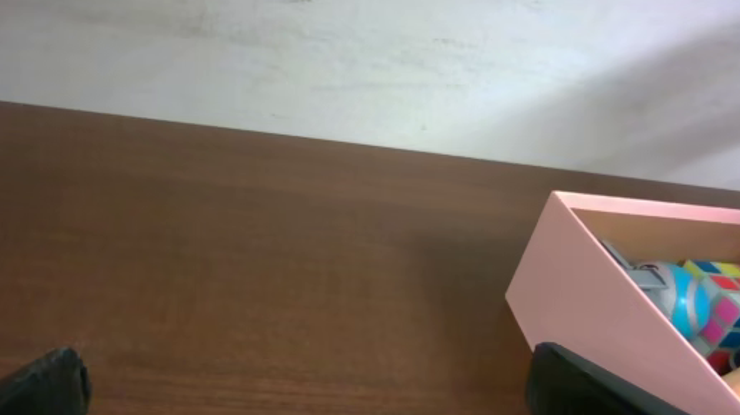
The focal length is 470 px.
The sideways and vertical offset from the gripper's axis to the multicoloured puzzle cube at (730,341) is 28.9 centimeters right and 15.1 centimeters down.
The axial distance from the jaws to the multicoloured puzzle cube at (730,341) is 17.4 centimeters.
